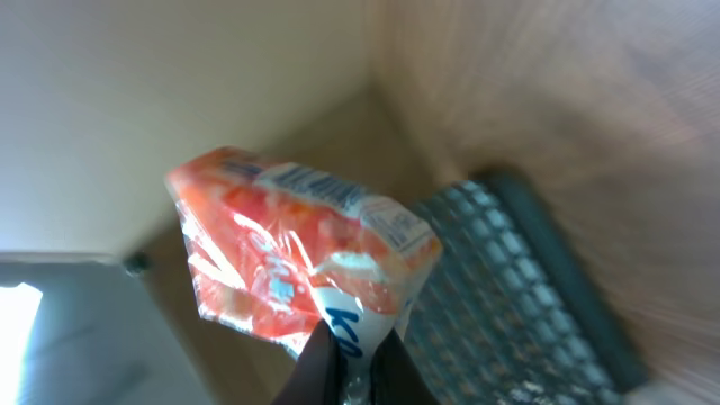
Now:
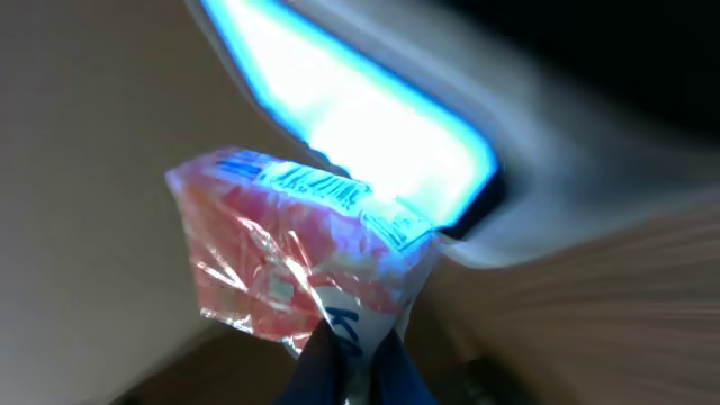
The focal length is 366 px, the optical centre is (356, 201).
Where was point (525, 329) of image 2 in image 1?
[517, 63]
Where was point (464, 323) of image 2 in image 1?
[458, 145]
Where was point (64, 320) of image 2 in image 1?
[70, 105]
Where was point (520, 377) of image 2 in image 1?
[509, 163]
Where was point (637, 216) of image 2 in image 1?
out of view
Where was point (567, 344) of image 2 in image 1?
[556, 28]
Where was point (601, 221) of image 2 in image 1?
out of view
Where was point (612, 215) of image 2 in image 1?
out of view
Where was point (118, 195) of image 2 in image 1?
out of view
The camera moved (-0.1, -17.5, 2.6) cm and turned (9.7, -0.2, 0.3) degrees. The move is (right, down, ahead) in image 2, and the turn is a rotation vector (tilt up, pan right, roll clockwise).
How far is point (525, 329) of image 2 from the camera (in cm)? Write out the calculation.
Match in image 1: (517, 63)
Lens distortion: small
With the camera's turn undone = (517, 63) rotated by (-9.7, 0.2, -0.3) degrees = (510, 129)
Parallax in y = 129 - 329 = -200 px
Pixels from centre = 129 - 201 = -72 px
Depth = (focal length × move down - pixels from centre × move ahead) / parallax = (366 × (-17.5) - (-72) × 2.6) / (-200) = (-6405 - (-187.2)) / (-200) = -6217.8 / (-200) = 31.1 cm
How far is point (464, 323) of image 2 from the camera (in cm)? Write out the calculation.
Match in image 1: (458, 145)
Lens distortion: small
With the camera's turn undone = (458, 145) rotated by (-9.7, 0.2, -0.3) degrees = (458, 207)
Parallax in y = 207 - 323 = -116 px
Pixels from centre = 207 - 201 = 6 px
Depth = (focal length × move down - pixels from centre × move ahead) / parallax = (366 × (-17.5) - 6 × 2.6) / (-116) = (-6405 - 15.6) / (-116) = -6420.6 / (-116) = 55.4 cm
